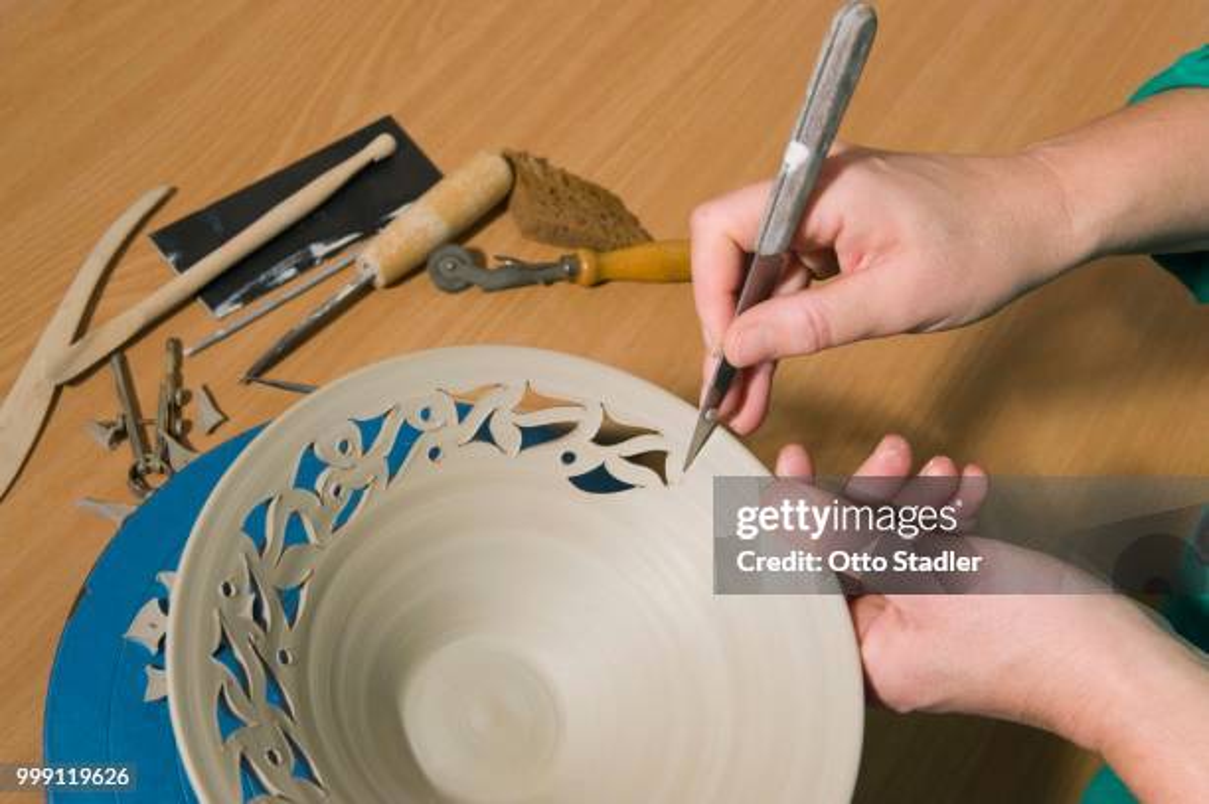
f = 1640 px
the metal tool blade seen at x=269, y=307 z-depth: 68 centimeters
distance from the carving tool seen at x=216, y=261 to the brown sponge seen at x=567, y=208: 15 centimeters
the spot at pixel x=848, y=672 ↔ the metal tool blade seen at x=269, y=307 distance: 29 centimeters
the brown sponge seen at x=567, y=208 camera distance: 70 centimeters
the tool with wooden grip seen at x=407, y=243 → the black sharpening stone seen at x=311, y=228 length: 5 centimeters
